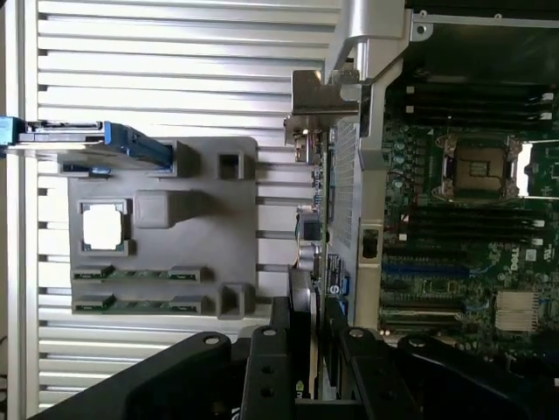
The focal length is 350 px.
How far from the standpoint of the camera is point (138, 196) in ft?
0.844

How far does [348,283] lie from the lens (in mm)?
254

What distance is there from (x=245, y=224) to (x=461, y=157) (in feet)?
0.828

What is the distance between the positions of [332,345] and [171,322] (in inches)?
13.32

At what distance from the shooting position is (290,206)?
40.4 cm

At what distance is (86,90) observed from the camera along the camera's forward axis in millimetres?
401

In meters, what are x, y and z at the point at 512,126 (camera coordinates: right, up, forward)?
(0.256, 0.096, 0.373)

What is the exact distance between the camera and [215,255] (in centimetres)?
40.1

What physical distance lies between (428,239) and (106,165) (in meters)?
0.363

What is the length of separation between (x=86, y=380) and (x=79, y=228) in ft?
0.620

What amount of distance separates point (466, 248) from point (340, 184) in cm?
18.3

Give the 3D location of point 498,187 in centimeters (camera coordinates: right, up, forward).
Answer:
(24.3, 2.9, 37.7)

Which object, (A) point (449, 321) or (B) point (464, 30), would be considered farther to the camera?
(A) point (449, 321)

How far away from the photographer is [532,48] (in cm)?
27.5

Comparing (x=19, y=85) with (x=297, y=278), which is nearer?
(x=297, y=278)

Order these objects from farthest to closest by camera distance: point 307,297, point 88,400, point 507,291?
point 507,291, point 307,297, point 88,400

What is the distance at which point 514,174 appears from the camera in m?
0.372

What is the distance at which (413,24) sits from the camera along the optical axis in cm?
22.7

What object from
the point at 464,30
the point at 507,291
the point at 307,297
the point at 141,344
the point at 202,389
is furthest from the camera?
the point at 141,344

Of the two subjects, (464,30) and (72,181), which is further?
(72,181)

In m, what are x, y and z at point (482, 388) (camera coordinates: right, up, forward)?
(0.049, -0.042, 0.083)

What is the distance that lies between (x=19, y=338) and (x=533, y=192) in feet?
2.064

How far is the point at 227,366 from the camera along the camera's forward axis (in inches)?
3.87
